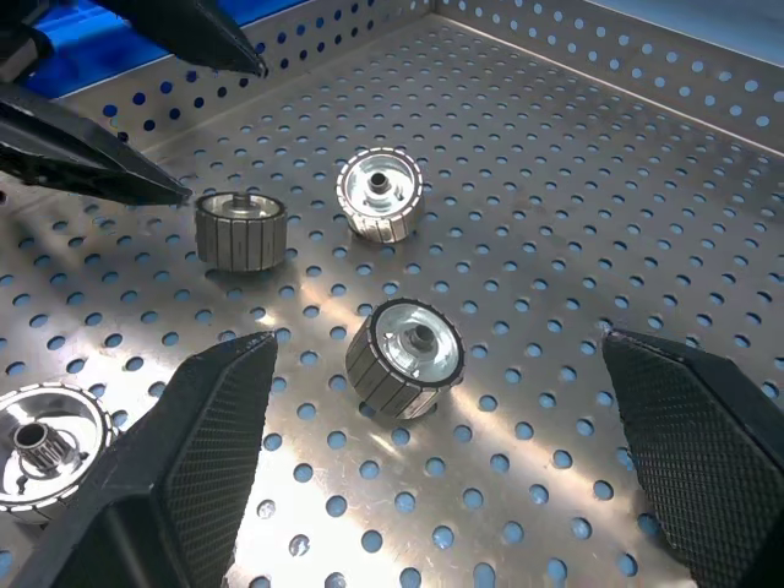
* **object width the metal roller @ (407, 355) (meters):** 0.04
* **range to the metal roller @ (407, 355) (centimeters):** 17
